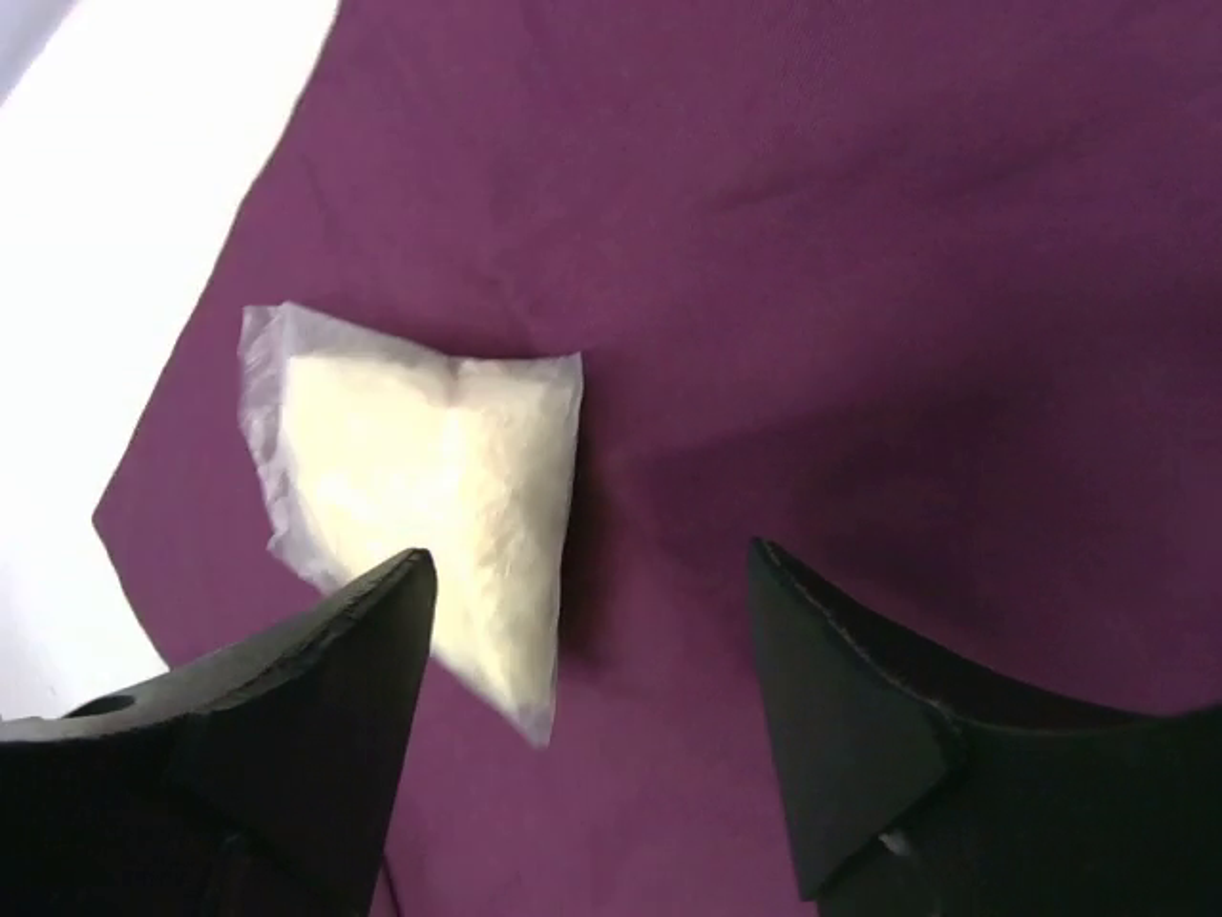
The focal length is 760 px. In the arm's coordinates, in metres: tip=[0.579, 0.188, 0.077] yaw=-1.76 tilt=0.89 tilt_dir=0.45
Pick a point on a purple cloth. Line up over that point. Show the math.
Purple cloth: pixel (860, 230)
Going straight down, the gripper lands at: (680, 521)
Offset right in the picture: about 0.041 m
Offset up in the picture: about 0.062 m
Picture right, in the arm's axes = (cos(yaw), sin(yaw)) = (cos(-1.76), sin(-1.76)) = (-0.188, -0.982)
Picture up, in the arm's axes = (-sin(yaw), cos(yaw)) = (0.982, -0.188)
Move = offset right * picture right + offset up * picture up = 0.041 * (-0.188, -0.982) + 0.062 * (0.982, -0.188) = (0.053, -0.052) m
Target = tip + move = (0.579, 0.188) + (0.053, -0.052) = (0.632, 0.136) m
Distance to move = sqrt(0.053^2 + (-0.052)^2) = 0.074 m
Lined up before moving (within 0.02 m)? 0.074 >= 0.02, so no
